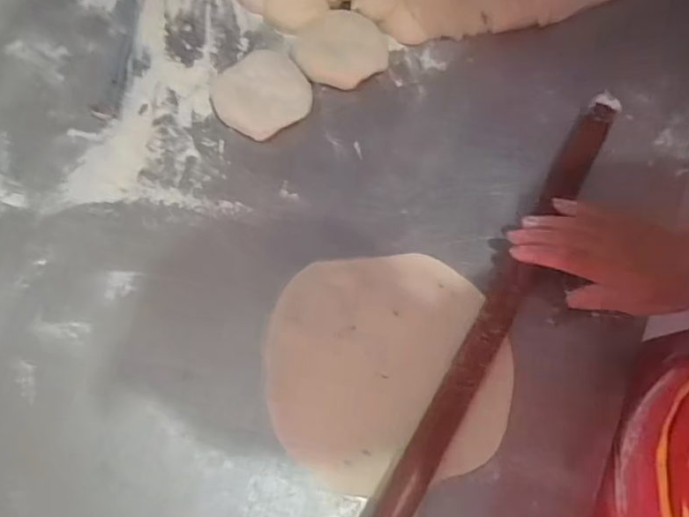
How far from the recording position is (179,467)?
0.443m

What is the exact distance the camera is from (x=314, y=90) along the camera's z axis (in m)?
0.586

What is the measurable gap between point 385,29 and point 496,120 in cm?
16.6

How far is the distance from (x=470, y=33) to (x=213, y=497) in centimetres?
55.0

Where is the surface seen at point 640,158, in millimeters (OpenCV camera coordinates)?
(308, -104, 546)

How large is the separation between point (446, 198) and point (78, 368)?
0.388 meters

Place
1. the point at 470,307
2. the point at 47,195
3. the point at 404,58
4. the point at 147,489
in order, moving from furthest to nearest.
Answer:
the point at 404,58 → the point at 47,195 → the point at 470,307 → the point at 147,489

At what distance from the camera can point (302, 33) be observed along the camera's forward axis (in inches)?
23.89

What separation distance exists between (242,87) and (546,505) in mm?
491

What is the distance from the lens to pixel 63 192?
0.544 metres

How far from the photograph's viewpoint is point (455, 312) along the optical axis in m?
0.492

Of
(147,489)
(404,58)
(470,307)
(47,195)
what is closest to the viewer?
(147,489)

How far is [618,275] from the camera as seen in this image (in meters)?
0.447

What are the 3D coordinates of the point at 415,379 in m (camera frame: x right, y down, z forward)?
(0.064, 0.109, 0.469)

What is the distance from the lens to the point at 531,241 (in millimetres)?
474

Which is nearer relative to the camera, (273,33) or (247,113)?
(247,113)

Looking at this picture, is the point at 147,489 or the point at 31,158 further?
the point at 31,158

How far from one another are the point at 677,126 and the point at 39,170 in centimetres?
67.4

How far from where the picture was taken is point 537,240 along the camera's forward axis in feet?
1.549

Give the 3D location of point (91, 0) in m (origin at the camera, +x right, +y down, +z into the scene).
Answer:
(-0.299, -0.305, 0.628)

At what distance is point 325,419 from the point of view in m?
0.454

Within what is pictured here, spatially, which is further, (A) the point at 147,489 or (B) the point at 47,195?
(B) the point at 47,195

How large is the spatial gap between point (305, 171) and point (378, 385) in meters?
0.231
